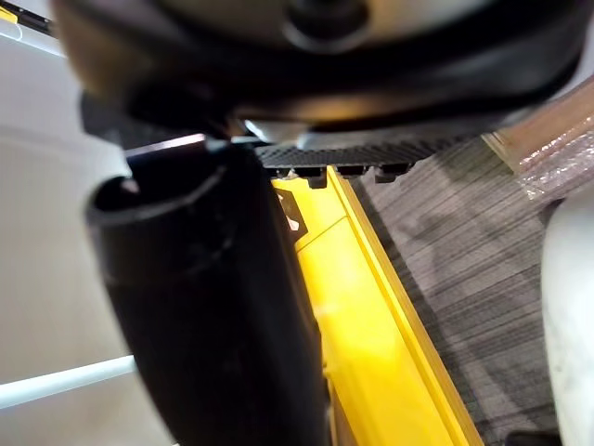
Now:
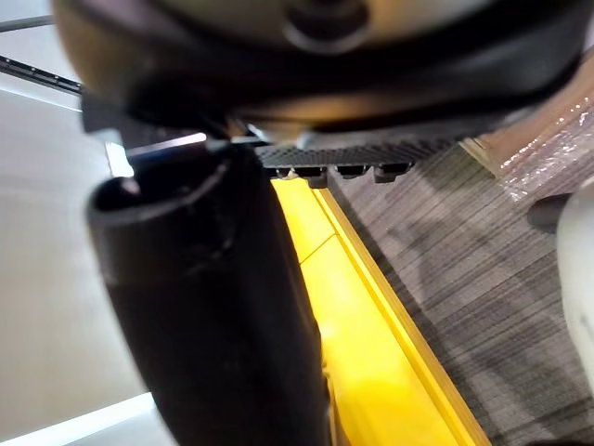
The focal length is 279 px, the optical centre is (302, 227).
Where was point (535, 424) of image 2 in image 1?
[522, 414]
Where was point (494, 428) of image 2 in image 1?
[481, 414]
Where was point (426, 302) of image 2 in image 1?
[429, 290]
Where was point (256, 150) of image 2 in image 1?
on the gripper
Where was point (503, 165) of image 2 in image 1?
[522, 162]
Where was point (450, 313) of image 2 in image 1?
[452, 303]
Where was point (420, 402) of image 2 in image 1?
[412, 381]
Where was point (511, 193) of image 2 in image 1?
[528, 191]
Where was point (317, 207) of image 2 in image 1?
[332, 189]
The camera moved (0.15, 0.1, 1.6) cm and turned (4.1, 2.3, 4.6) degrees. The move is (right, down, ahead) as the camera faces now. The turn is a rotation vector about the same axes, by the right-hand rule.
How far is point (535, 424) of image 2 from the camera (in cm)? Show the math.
In image 1: (522, 414)
Lens distortion: small
Corrected for the turn = (522, 414) rotated by (-4.1, -2.3, -4.6) degrees = (530, 419)
Parallax in x = 530 - 535 = -5 px, too small to triangulate
Depth by eye: about 49.0 cm
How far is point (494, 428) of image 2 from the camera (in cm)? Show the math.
In image 1: (481, 414)
Lens distortion: small
Corrected for the turn = (481, 414) rotated by (-4.1, -2.3, -4.6) degrees = (489, 424)
Parallax in x = 489 - 494 = -5 px, too small to triangulate
Depth by eye: about 52.9 cm
